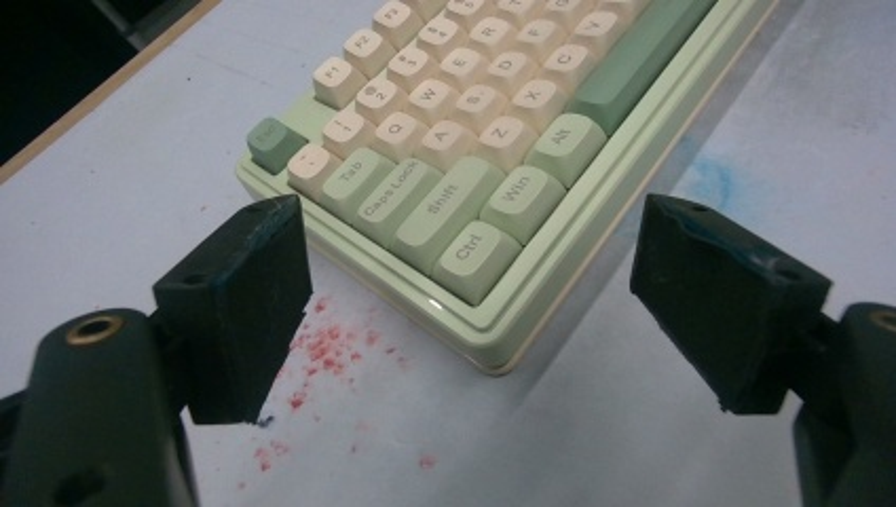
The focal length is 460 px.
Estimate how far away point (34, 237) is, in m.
0.273
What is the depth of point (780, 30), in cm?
17.2
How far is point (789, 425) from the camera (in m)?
0.109
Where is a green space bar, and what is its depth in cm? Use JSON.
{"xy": [618, 83], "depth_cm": 14.7}
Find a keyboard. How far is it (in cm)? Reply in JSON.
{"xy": [468, 144], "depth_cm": 15.6}
